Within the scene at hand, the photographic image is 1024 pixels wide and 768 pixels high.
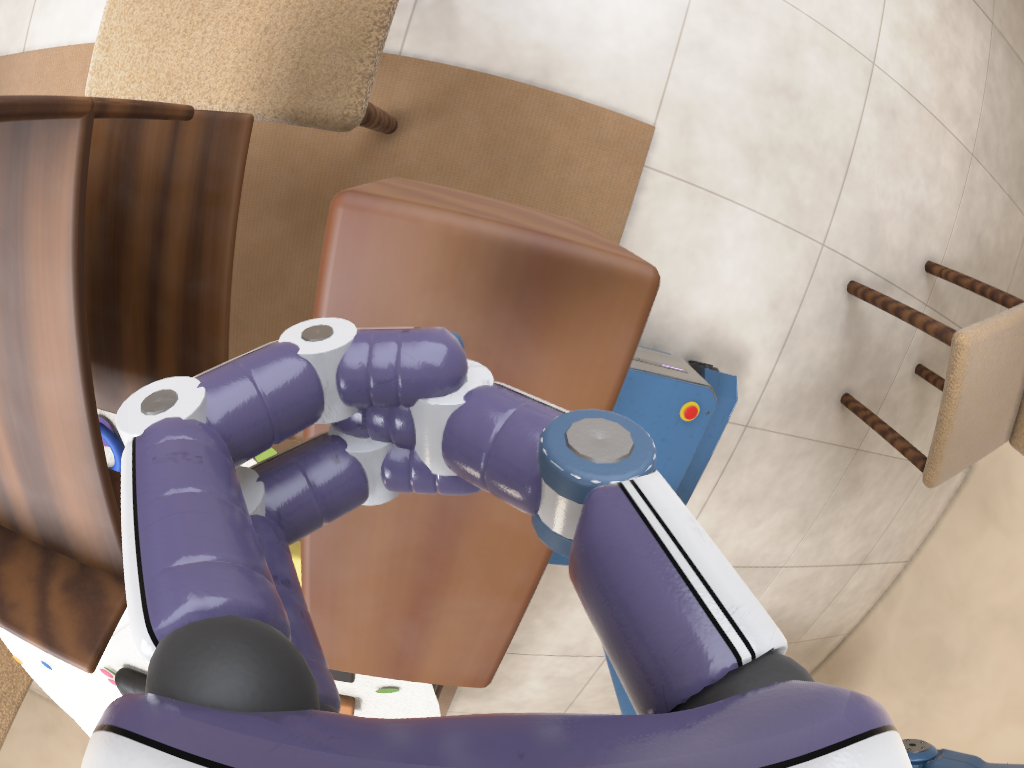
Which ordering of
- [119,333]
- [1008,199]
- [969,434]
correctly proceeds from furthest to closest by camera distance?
1. [1008,199]
2. [969,434]
3. [119,333]

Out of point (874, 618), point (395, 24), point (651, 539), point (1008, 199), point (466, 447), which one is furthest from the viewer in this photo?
point (874, 618)

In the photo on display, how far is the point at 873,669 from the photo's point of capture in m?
1.937

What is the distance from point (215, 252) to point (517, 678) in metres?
2.118

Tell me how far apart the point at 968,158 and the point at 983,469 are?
5.156 feet

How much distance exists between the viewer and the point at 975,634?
1.399 metres

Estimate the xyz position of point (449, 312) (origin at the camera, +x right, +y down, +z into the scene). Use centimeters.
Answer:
(-1.9, -2.2, 15.0)

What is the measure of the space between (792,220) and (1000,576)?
2.106m

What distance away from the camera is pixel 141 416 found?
0.064 m

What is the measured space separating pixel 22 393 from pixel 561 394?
291mm

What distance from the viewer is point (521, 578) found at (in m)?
0.206

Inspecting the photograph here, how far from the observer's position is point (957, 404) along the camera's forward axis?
2.804 ft

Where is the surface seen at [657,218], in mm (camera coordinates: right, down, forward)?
(351, -399, 1101)

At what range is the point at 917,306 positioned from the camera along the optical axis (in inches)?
50.26

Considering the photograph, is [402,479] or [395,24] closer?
[402,479]

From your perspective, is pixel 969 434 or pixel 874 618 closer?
pixel 969 434

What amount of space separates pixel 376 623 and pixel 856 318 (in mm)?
1599

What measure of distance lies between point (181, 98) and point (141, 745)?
2.443 ft

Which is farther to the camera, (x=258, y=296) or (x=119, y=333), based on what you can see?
(x=258, y=296)

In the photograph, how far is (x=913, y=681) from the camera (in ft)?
5.399

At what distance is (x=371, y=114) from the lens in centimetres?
66.4

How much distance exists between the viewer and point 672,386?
3.287ft

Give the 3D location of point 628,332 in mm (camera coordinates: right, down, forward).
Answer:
(39, -17, 159)
